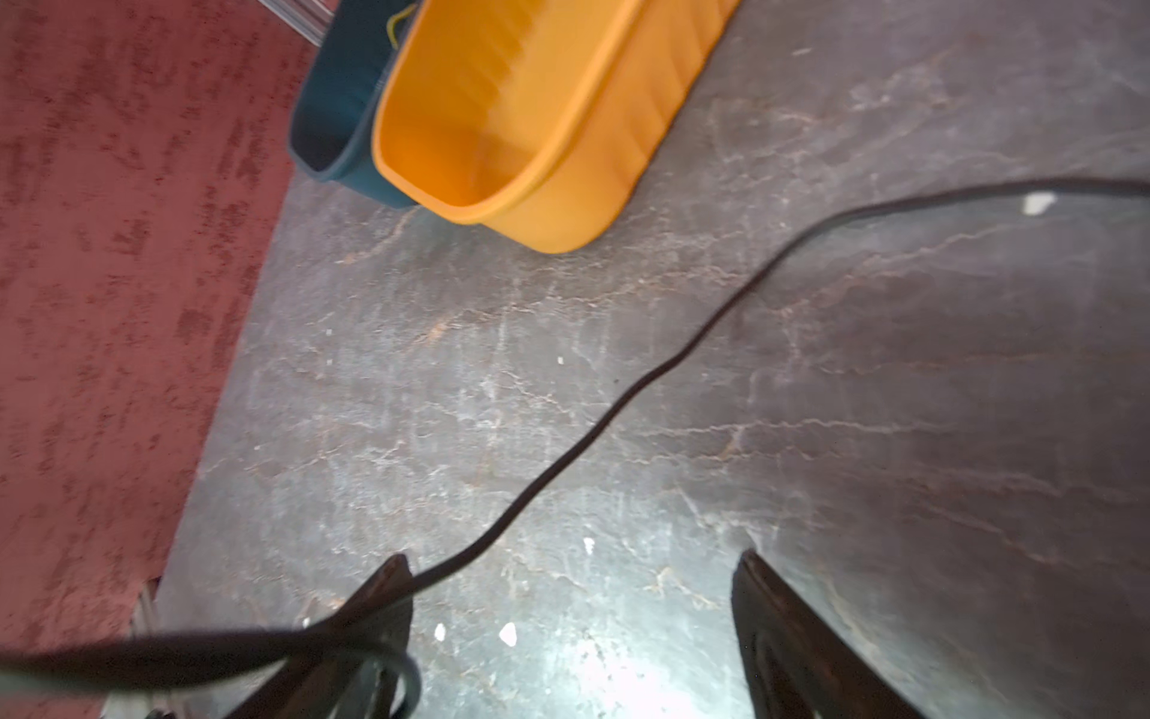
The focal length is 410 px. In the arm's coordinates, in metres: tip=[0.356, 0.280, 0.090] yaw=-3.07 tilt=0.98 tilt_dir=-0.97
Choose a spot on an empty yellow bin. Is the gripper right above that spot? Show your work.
Empty yellow bin: pixel (529, 124)
Where the gripper would land: (563, 580)
Error right in the image ≈ -0.073 m
Error up in the image ≈ 0.226 m
Image right, in the arm's axes = (cos(yaw), sin(yaw)) = (cos(-3.07), sin(-3.07)) = (-0.997, -0.072)
Image up, in the arm's axes = (-sin(yaw), cos(yaw)) = (0.072, -0.997)
Move = error right · image right + error up · image up = -0.073 · (-0.997, -0.072) + 0.226 · (0.072, -0.997) = (0.089, -0.220) m
Target = tip + move = (0.356, 0.280) + (0.089, -0.220) = (0.445, 0.060) m
Length of the move = √(0.089² + (-0.220)²) = 0.237 m
Lined up (within 0.02 m)? 0.237 ≥ 0.02, so no
